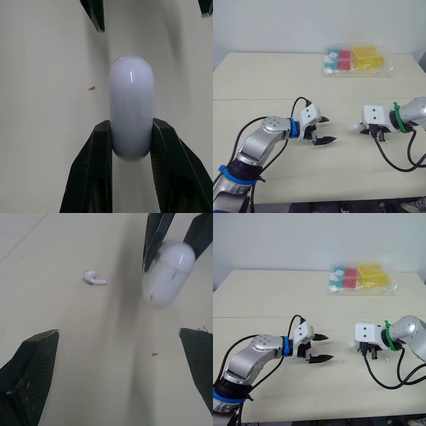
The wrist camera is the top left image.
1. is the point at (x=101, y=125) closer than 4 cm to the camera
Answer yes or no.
no
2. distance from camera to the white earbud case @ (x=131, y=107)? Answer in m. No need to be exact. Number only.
0.08
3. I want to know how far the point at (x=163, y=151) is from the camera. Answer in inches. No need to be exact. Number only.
3
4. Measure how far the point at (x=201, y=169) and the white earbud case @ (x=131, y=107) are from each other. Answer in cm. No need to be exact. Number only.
4
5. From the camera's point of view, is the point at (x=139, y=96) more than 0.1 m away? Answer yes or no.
no
